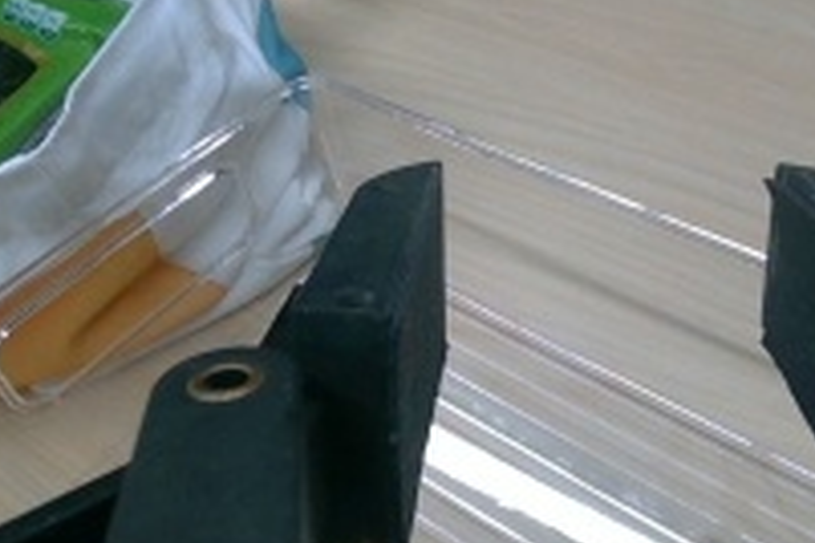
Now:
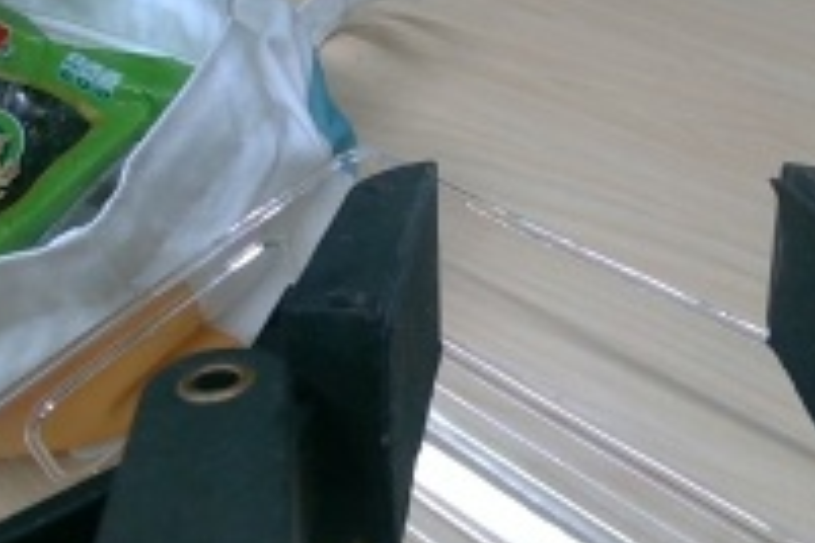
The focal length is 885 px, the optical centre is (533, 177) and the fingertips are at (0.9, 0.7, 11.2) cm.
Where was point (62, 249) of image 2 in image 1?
[8, 176]
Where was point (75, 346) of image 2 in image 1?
[26, 273]
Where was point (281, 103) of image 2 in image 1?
[229, 35]
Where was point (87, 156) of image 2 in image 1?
[34, 95]
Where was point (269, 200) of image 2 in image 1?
[219, 128]
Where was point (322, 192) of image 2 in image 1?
[276, 125]
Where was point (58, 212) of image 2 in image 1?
[7, 151]
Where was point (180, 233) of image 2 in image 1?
[130, 160]
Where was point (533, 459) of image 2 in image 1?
[496, 379]
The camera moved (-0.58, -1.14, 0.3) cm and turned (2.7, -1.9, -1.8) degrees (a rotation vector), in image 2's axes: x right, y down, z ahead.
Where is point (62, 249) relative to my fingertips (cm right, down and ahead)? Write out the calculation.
Match in image 1: (8, 176)
Lens distortion: small
Without the rotation = (8, 176) rotated by (-2.7, 1.9, 1.8) degrees = (46, 202)
Disparity in y = 202 - 249 = -47 px
Pixels from centre = 202 - 177 = 25 px
Depth = (focal length · move down - pixels from centre · move ahead) / disparity = (885 · (-1.14) - 25 · 0.3) / (-47) = (-1008.9 - 7.5) / (-47) = -1016.4 / (-47) = 21.6 cm
Right of the camera = (x - centre x) · depth / focal length = (62 - 533) · 21.6 / 885 = -11.5 cm
Down from the camera = (y - centre y) · depth / focal length = (249 - 177) · 21.6 / 885 = 1.8 cm
Offset = (right, down, depth) - fingertips = (-11.5, 1.8, 21.6) - (0.9, 0.7, 11.2) = (-12.4, 1.1, 10.4) cm
Between the fingers? no
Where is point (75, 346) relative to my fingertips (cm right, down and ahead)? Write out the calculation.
Match in image 1: (26, 273)
Lens distortion: small
Without the rotation = (26, 273) rotated by (-2.7, 1.9, 1.8) degrees = (58, 298)
Disparity in y = 298 - 346 = -48 px
Pixels from centre = 298 - 177 = 121 px
Depth = (focal length · move down - pixels from centre · move ahead) / disparity = (885 · (-1.14) - 121 · 0.3) / (-48) = (-1008.9 - 36.3) / (-48) = -1045.2 / (-48) = 21.8 cm
Right of the camera = (x - centre x) · depth / focal length = (75 - 533) · 21.8 / 885 = -11.3 cm
Down from the camera = (y - centre y) · depth / focal length = (346 - 177) · 21.8 / 885 = 4.2 cm
Offset = (right, down, depth) - fingertips = (-11.3, 4.2, 21.8) - (0.9, 0.7, 11.2) = (-12.2, 3.5, 10.6) cm
Between the fingers? no
